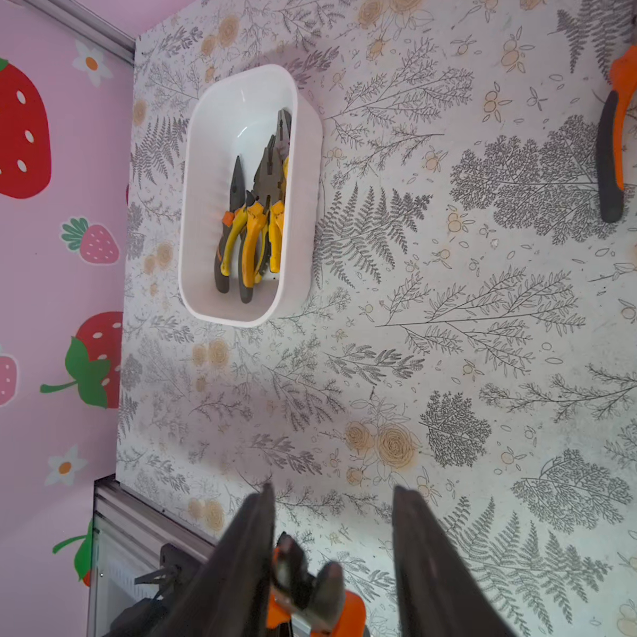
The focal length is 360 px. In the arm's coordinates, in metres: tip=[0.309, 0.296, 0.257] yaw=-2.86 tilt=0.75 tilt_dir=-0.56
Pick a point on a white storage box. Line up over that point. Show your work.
White storage box: pixel (240, 88)
Spot straight below the gripper: (485, 396)
Offset right in the image ~ -0.241 m
Offset up in the image ~ 0.306 m
Image right, in the arm's axes = (cos(yaw), sin(yaw)) = (cos(-2.86), sin(-2.86)) = (-0.961, -0.278)
Image up, in the arm's axes = (-sin(yaw), cos(yaw)) = (0.278, -0.961)
Move = offset right * image right + offset up * image up = -0.241 * (-0.961, -0.278) + 0.306 * (0.278, -0.961) = (0.317, -0.227) m
Target = tip + move = (0.309, 0.296) + (0.317, -0.227) = (0.626, 0.069) m
Distance to move = sqrt(0.317**2 + (-0.227)**2) = 0.390 m
Lined up before moving (within 0.02 m)? 0.390 >= 0.02, so no
